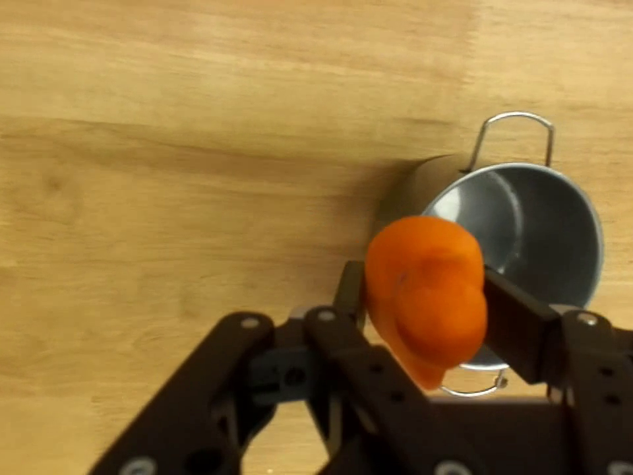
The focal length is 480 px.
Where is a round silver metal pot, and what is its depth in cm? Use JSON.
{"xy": [525, 210], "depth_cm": 26.5}
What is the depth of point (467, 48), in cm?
25.0
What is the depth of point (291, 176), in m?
0.26
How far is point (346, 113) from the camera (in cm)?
25.2
